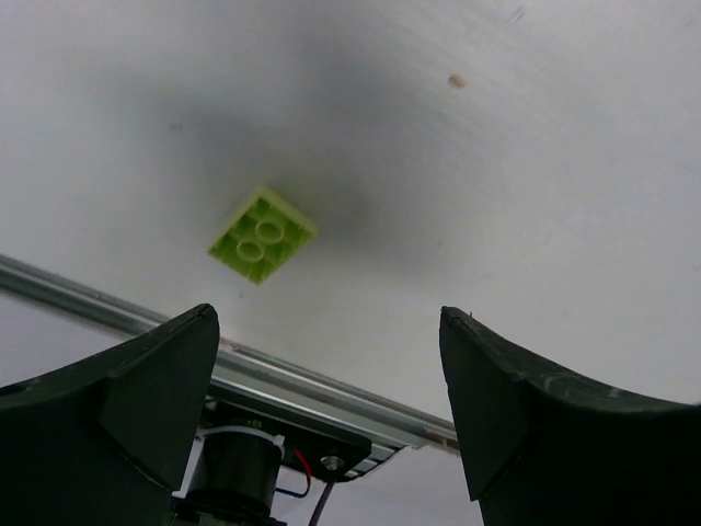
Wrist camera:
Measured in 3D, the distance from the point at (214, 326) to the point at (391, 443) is 25.9 cm.
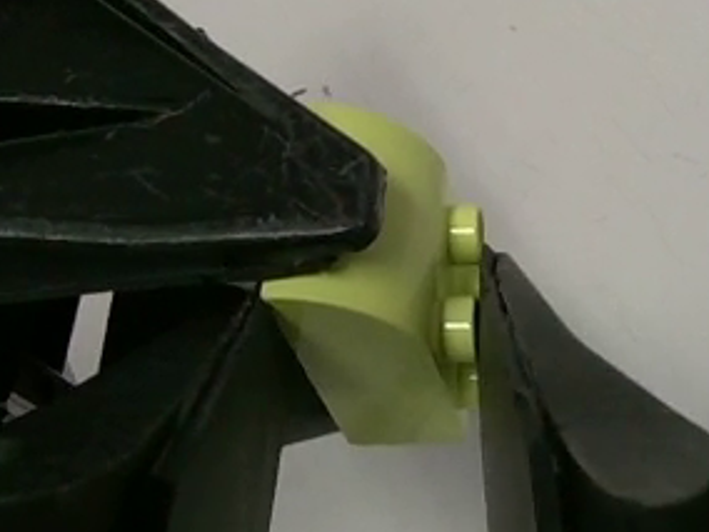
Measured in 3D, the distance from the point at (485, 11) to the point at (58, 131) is 31.9 cm.
